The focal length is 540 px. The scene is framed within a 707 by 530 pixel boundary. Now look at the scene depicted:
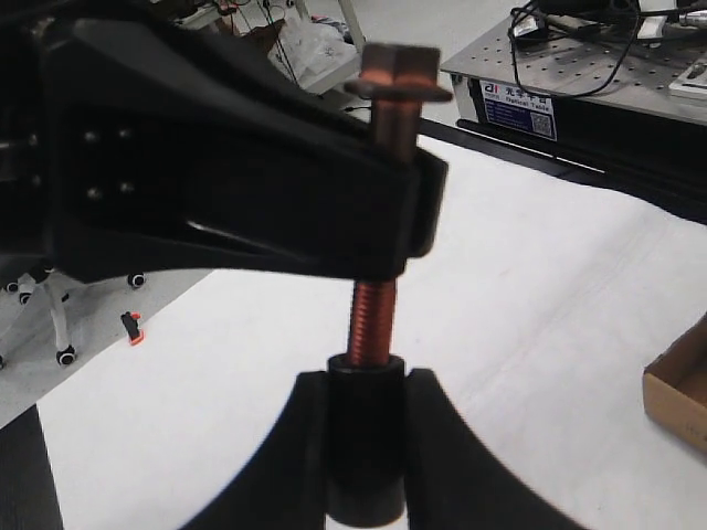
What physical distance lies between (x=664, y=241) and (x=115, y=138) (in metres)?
0.471

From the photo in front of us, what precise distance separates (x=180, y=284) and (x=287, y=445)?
2.076 meters

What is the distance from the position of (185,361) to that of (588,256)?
0.424 metres

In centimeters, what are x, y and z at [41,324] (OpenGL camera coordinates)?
(-126.4, -32.7, -217.7)

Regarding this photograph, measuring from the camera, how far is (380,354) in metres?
0.105

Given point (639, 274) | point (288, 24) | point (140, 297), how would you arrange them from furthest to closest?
point (288, 24), point (140, 297), point (639, 274)

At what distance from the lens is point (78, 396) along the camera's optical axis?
62.2 centimetres

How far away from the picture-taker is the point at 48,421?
2.006ft

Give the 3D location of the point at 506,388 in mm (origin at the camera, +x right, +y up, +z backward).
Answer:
(111, -111, -415)

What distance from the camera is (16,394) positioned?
1.921m

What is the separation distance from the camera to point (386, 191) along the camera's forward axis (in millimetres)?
94

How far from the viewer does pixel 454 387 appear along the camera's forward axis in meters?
0.440

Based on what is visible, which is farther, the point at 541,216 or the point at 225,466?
the point at 541,216

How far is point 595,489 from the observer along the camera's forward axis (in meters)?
0.343

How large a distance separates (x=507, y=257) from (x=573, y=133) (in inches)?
8.35

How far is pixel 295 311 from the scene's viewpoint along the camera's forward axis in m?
0.584

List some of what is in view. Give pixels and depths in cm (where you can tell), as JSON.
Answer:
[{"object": "brown box", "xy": [679, 387]}, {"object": "black cylindrical sleeve", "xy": [365, 441], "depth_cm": 10.2}, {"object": "bolt", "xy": [376, 309], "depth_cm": 10.3}]

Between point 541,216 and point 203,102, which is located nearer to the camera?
point 203,102
